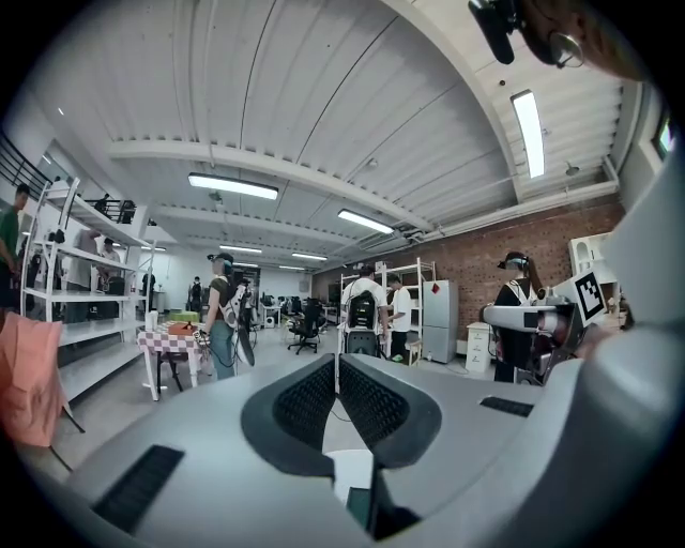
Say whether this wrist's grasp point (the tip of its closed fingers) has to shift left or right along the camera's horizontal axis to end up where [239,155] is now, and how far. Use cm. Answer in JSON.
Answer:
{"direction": "left", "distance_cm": 114.7}

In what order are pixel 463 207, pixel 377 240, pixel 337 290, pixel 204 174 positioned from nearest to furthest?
1. pixel 204 174
2. pixel 463 207
3. pixel 377 240
4. pixel 337 290

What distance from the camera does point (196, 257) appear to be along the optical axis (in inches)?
164.23

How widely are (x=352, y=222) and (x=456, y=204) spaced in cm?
214.6

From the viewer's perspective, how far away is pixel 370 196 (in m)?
2.357

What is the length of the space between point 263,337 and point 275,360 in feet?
5.281

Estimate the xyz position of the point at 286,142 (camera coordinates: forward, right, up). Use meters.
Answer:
(1.463, -0.582, 1.472)

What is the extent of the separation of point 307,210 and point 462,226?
117.53 inches

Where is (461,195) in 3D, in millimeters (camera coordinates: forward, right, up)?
(2162, 2071, 1329)

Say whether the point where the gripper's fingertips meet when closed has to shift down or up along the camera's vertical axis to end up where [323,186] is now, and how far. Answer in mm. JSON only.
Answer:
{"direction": "up", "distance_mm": 1225}

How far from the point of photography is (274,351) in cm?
299.1

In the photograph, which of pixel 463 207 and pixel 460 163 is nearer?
pixel 460 163

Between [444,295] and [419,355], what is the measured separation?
1201 millimetres

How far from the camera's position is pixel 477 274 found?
8.035ft

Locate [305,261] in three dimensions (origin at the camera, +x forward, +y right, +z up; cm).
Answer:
(516.2, -106.9, 40.9)

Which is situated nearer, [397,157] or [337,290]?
[397,157]

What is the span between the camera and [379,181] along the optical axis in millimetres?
2117

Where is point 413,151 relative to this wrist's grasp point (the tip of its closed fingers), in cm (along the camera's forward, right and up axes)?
(141.5, 87.5, 150.0)

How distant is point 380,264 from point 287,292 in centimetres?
307.2

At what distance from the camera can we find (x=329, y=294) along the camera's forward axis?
205.39 inches

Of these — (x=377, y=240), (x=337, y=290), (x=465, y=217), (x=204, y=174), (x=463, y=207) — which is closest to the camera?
(x=204, y=174)

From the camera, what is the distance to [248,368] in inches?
82.62

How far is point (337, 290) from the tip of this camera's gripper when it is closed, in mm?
5058

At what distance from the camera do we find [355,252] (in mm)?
5082

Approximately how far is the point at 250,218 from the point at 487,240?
187.55 inches

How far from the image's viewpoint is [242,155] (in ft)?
4.754

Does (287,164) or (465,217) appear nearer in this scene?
(287,164)
